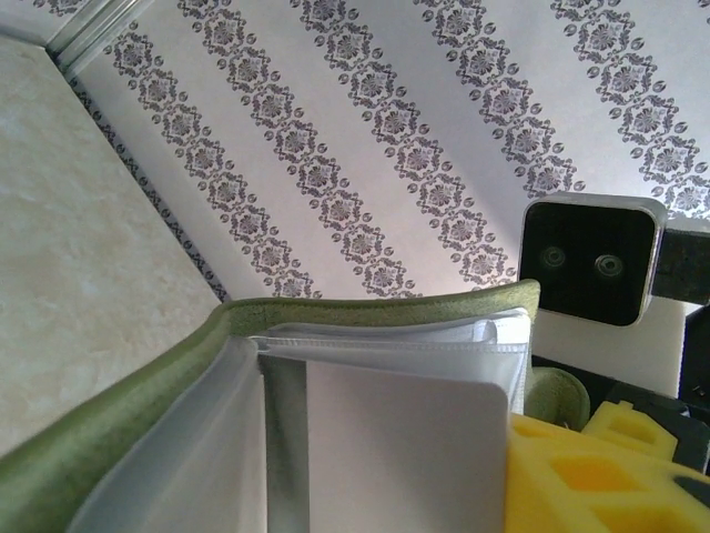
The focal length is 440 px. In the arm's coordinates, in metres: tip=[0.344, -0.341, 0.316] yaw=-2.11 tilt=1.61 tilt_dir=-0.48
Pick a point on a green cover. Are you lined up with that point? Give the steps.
Green cover: at (48, 474)
Spot straight below the gripper: below the picture
Offset right in the picture ≈ -0.041 m
Offset up in the picture ≈ -0.035 m (measured in the arm's xy plane; from this camera angle, the point appears above the landing spot)
Picture right, in the arm's axes = (cos(yaw), sin(yaw)) = (cos(-2.11), sin(-2.11)) = (-0.513, -0.858)
Picture up, in the arm's axes = (-sin(yaw), cos(yaw)) = (0.858, -0.513)
Move = offset right × picture right + offset up × picture up = -0.041 × (-0.513, -0.858) + (-0.035) × (0.858, -0.513) = (-0.009, 0.053) m
Target = tip + move = (0.344, -0.341) + (-0.009, 0.053) = (0.335, -0.288) m
Distance to move = √((-0.009)² + 0.053²) = 0.054 m
Lined up (within 0.02 m)? 0.054 ≥ 0.02, so no
